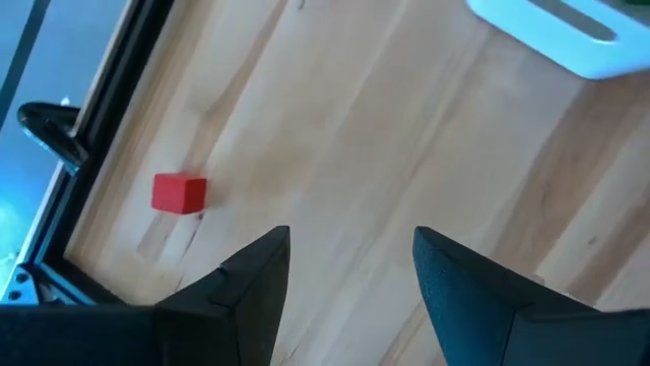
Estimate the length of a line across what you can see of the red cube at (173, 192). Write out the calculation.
Real size: about 4.1 cm
Edges: (153, 190), (205, 196)
Apparent size = sqrt((205 - 153)^2 + (196 - 190)^2) = 52 px
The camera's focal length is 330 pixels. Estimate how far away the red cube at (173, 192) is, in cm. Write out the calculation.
Depth = focal length * real size / apparent size = 330 * 4.1 / 52 = 26.0 cm
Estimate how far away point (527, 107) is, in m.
0.233
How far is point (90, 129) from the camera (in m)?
0.291
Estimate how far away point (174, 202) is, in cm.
26.4
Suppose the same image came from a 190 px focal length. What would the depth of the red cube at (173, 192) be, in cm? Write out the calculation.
Depth = focal length * real size / apparent size = 190 * 4.1 / 52 = 15.0 cm
